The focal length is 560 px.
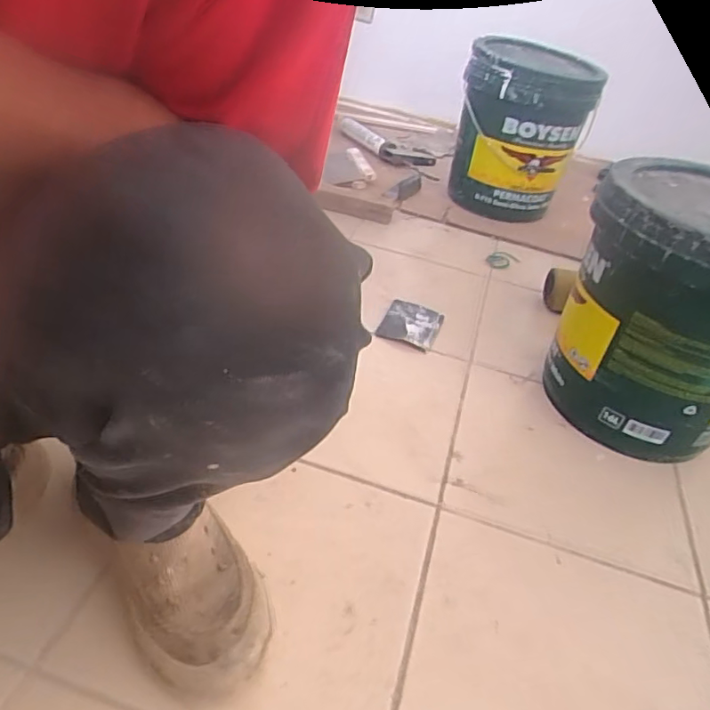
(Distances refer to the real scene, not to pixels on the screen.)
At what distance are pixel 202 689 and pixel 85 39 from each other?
46.1 centimetres

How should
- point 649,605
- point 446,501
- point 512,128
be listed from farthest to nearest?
point 512,128 → point 446,501 → point 649,605

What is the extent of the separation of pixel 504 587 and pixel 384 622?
0.143 metres

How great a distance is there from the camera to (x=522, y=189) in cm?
151.1

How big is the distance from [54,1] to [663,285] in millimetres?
745

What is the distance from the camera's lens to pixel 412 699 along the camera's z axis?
487 millimetres

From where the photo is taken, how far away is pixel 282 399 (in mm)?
173

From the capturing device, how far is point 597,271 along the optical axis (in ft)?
2.576

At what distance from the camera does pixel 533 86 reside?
1309mm

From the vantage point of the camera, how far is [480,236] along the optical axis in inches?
55.69

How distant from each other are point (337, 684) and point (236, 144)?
0.481 metres

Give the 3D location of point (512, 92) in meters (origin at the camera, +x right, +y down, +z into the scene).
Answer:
(0.376, -0.629, 1.331)

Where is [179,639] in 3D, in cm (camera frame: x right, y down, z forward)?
(-14.7, 23.7, 46.5)

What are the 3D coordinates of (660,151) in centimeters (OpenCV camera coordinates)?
(109.8, -73.0, 200.0)

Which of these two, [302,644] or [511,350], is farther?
[511,350]

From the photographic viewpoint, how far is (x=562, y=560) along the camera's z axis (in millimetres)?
622

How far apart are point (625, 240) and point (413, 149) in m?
1.331

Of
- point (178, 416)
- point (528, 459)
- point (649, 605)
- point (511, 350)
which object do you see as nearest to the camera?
point (178, 416)

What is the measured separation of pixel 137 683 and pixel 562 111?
145.2cm

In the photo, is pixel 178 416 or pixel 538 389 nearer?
pixel 178 416

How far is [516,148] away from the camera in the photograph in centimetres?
144.4

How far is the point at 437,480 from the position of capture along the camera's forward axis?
699 mm

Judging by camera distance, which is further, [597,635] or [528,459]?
[528,459]
